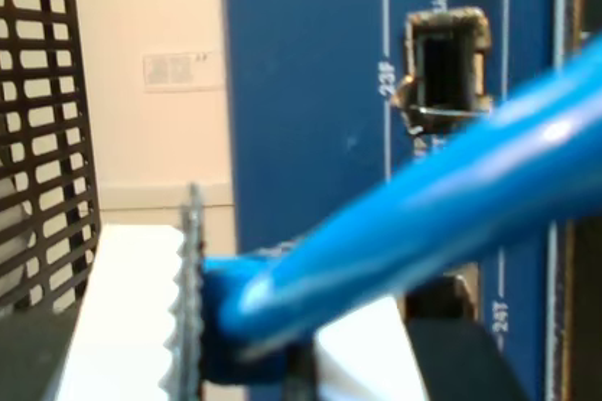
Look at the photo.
Query: What is the distance between the camera and the small port at pixel (439, 94), in centimetres?
Result: ~12.0 cm
Query: Could you tell me the width of the small port at pixel (439, 94), in centimetres?
Result: ~1.0 cm
Query: How long is the small port at pixel (439, 94) physically, in centimetres?
Result: ~1.6 cm
